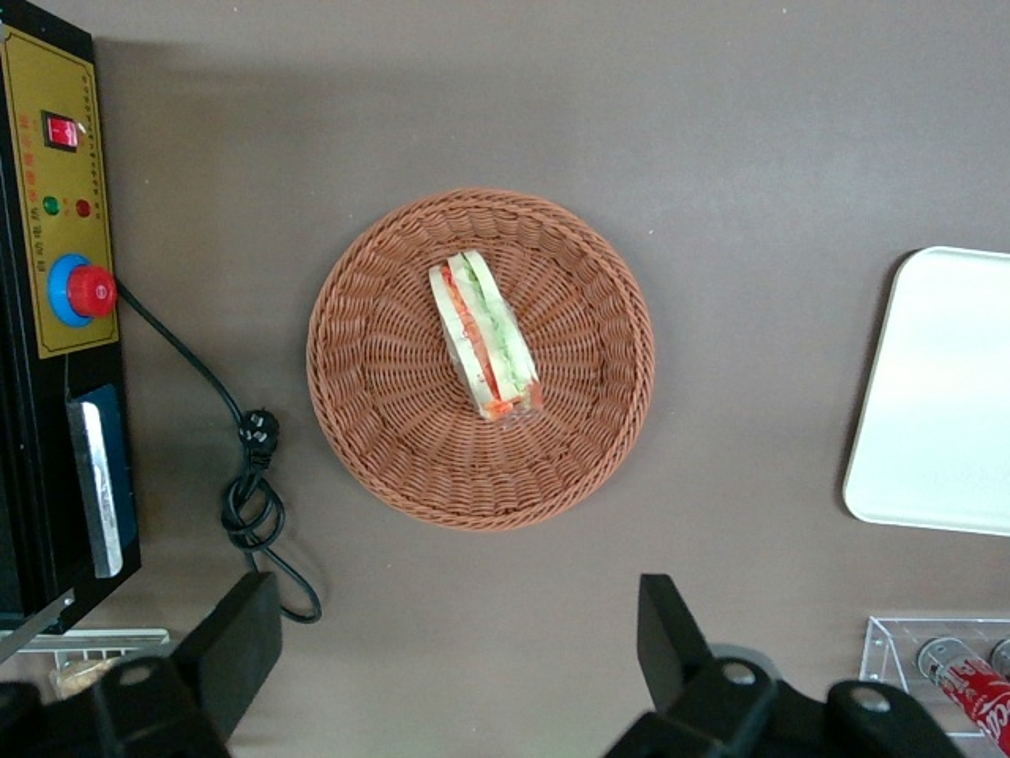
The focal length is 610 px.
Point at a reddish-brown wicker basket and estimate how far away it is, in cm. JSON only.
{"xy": [379, 379], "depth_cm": 56.2}
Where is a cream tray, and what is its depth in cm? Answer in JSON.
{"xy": [939, 395], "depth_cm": 57.3}
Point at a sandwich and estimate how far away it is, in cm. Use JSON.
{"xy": [483, 338], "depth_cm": 46.8}
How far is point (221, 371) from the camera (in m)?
0.57
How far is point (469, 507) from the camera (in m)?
0.56
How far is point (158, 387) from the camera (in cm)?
57.8
